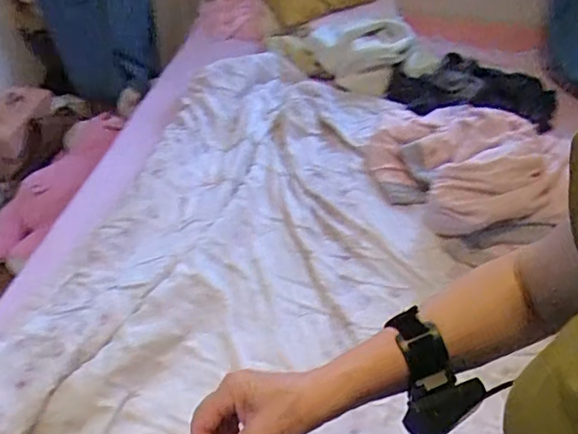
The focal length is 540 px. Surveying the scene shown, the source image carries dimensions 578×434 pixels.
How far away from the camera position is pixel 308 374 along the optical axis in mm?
439

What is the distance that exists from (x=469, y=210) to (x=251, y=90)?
755mm

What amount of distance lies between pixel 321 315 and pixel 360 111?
0.749 metres

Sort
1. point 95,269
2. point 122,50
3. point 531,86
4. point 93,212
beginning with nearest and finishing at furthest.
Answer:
point 95,269, point 93,212, point 531,86, point 122,50

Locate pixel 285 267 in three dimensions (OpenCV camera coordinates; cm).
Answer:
(-0.8, 11.0, 117.3)

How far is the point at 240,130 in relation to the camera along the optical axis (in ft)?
4.880

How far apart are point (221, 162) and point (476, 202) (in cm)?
62.1

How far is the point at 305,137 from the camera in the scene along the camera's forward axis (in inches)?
59.88

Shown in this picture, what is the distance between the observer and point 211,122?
4.825 ft

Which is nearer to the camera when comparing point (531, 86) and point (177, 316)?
point (177, 316)

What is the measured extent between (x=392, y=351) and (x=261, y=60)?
57.40 inches

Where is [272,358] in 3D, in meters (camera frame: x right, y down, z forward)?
(-0.031, 0.264, 1.003)

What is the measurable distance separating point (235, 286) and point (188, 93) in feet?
2.291

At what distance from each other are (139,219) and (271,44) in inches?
36.37

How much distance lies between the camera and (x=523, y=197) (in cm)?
117.4

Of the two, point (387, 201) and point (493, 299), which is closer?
point (493, 299)

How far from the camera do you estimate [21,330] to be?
0.998 metres

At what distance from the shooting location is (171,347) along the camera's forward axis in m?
0.977

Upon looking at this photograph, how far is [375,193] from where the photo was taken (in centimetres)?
134.3

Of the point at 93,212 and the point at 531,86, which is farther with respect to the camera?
the point at 531,86

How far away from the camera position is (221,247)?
3.789 feet

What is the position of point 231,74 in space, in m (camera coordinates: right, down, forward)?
(-0.177, -0.442, 1.665)

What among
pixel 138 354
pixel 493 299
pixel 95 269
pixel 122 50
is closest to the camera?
pixel 493 299
